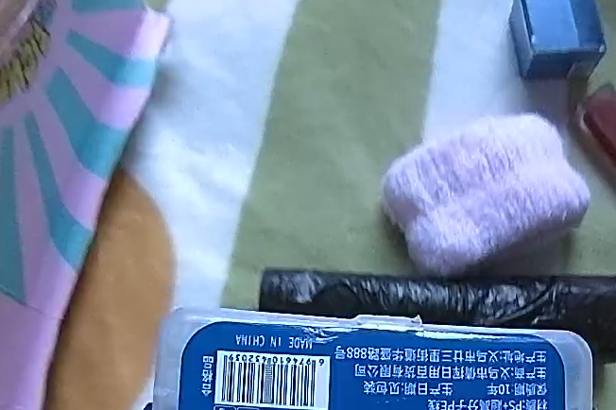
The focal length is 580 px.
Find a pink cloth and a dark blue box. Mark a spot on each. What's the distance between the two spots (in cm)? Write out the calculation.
Pink cloth: pixel (474, 194), depth ≈ 24.5 cm
Dark blue box: pixel (553, 19), depth ≈ 25.6 cm
Gap in the image plane ≈ 10.0 cm
Depth gap = 25.6 - 24.5 = 1.1 cm
Total distance = √(gap in the image plane² + depth gap²) = √(10.0² + 1.1²) = 10.1 cm
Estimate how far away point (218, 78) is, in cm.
26.6
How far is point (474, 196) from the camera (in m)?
0.245
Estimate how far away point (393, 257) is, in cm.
25.6
